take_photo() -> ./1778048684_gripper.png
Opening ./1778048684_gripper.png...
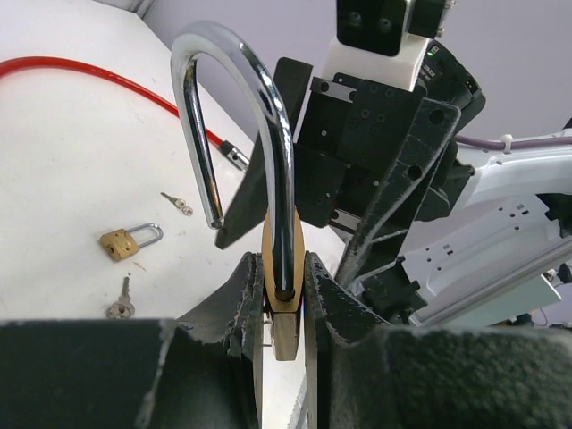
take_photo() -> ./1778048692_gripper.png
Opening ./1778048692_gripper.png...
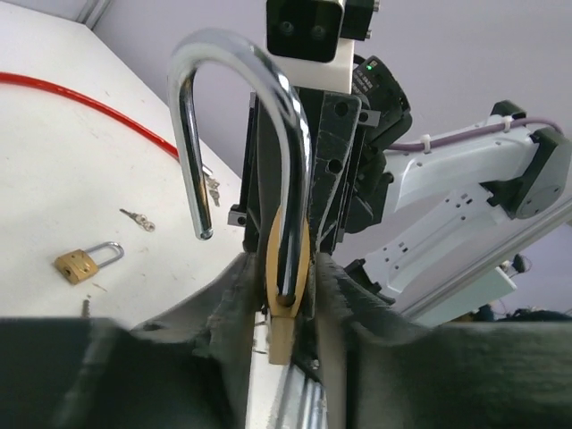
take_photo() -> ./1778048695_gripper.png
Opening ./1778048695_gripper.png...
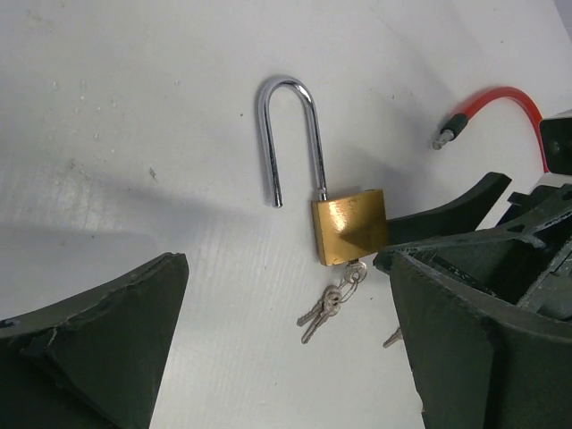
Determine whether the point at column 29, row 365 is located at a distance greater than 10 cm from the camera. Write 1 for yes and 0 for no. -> 0
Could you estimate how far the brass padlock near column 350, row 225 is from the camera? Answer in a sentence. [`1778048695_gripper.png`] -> The brass padlock near column 350, row 225 has a depth from the camera of 24.4 cm.
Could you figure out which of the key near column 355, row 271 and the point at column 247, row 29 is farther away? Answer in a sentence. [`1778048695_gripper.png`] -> When the key near column 355, row 271 and the point at column 247, row 29 are compared by camera distance, the farther is the key near column 355, row 271.
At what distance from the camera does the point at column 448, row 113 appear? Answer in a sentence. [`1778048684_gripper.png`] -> The depth of the point at column 448, row 113 is 18.5 cm.
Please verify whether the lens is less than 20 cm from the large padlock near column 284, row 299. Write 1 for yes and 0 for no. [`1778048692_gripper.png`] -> 1
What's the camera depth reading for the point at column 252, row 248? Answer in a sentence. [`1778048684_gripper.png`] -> The distance from the camera to the point at column 252, row 248 is 53.1 cm.
